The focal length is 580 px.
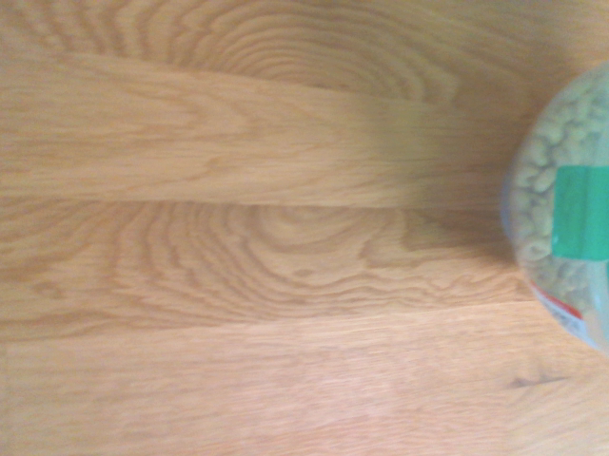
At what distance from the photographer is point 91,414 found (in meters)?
0.23

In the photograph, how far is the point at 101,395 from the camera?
0.770 feet

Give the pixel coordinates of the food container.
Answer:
[571, 228]

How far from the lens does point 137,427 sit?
24.4 cm
